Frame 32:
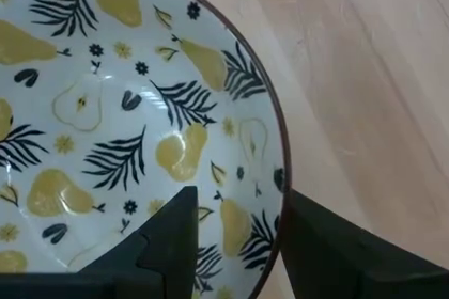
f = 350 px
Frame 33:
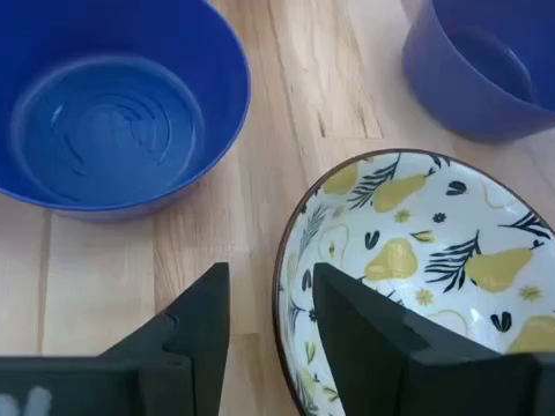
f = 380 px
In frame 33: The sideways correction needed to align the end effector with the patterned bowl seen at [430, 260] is 8 centimetres to the right.
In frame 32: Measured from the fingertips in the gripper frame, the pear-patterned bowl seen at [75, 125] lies 6 centimetres to the left, 1 centimetre up and 3 centimetres forward.
